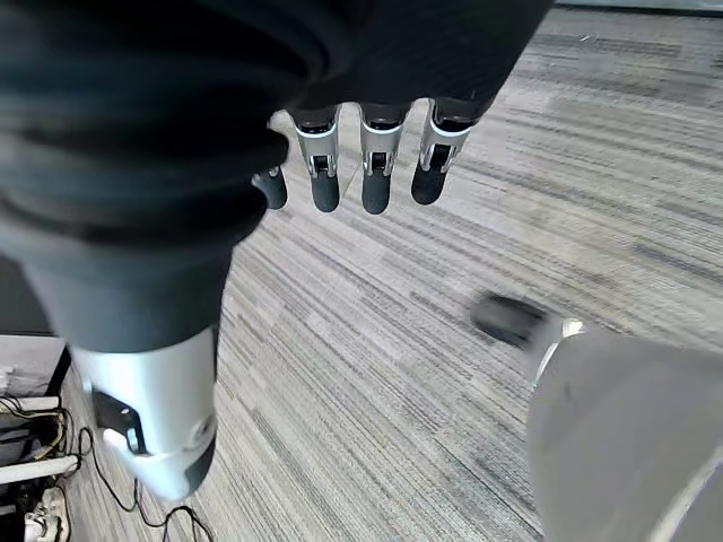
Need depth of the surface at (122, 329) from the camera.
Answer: ~6.5 cm
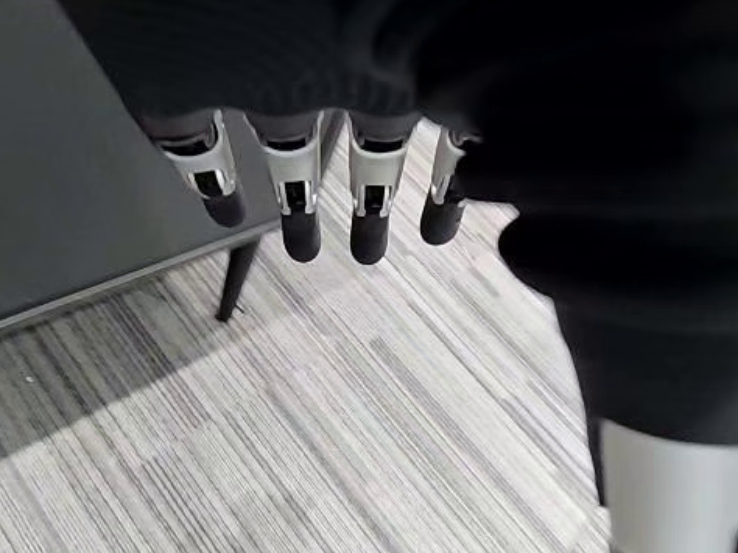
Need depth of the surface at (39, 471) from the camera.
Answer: ~50.9 cm
